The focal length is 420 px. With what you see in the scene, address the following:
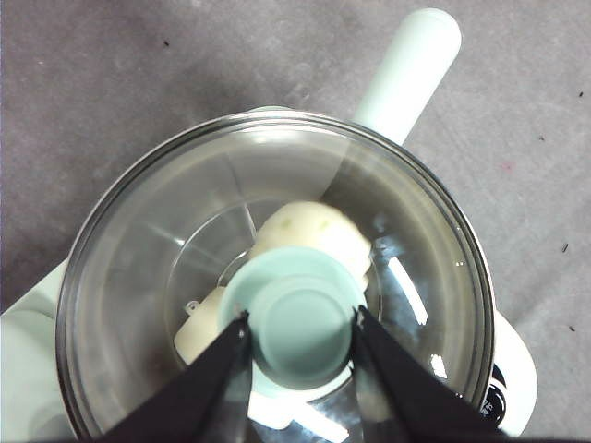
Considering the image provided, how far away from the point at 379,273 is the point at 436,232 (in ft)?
0.097

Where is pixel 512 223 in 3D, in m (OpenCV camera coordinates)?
(0.162, 0.001, 0.325)

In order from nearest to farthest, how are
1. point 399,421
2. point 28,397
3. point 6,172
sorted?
point 399,421 → point 28,397 → point 6,172

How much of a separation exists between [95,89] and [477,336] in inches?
11.28

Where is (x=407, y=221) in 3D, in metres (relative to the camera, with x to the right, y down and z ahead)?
(0.043, 0.000, 0.173)

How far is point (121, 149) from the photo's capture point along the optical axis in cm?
29.5

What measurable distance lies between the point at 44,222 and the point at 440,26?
271 mm

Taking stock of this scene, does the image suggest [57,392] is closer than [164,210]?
No

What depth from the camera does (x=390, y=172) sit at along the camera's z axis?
0.170 meters

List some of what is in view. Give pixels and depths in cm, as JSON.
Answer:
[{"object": "lid knob", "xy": [300, 318], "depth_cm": 11.0}]

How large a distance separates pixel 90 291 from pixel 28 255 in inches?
6.62

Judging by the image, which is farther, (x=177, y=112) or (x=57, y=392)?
(x=177, y=112)

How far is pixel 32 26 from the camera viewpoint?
0.968 ft

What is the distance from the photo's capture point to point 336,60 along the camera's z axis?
31.9cm

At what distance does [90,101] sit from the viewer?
0.969ft

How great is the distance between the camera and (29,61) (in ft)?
0.961

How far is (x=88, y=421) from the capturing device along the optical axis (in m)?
0.147

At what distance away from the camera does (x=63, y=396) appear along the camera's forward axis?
146 millimetres
